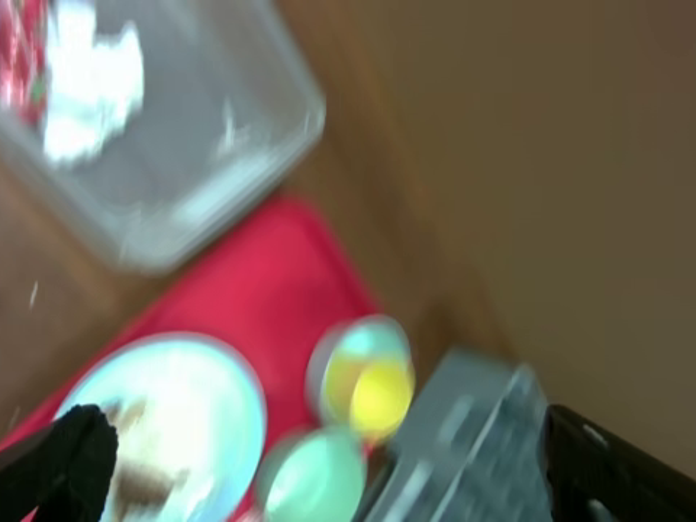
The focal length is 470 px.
From the viewpoint of the camera, is the plate at 183,370 to the right or left of the mint-green bowl at 312,471?
1: left
2: right

1

Relative to the camera, is the mint-green bowl at 312,471 closer or farther than the red wrapper?
1: farther
2: closer

1

vertically in the picture, does the red wrapper go down or up to reach the plate at 183,370?
1: down
2: up

1

